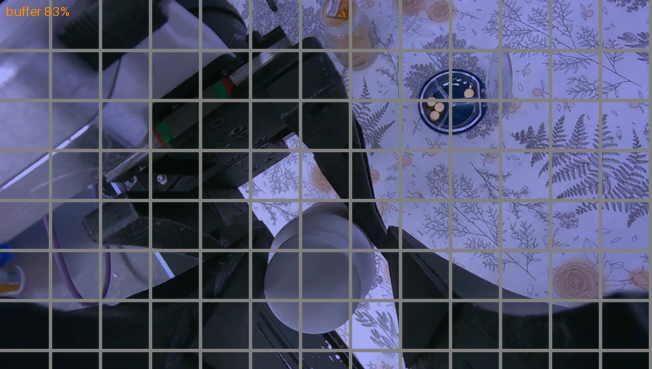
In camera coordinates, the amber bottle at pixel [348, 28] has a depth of 35.6cm.
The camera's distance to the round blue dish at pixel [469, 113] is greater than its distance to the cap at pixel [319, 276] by 24.7cm.
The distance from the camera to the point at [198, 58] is 10.5cm.
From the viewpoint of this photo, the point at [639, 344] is 3.2cm away.
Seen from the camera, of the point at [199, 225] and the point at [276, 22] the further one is the point at [276, 22].
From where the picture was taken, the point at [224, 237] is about 15.4cm away.
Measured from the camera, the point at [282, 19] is 48.1cm away.
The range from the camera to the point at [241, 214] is 18.7cm.
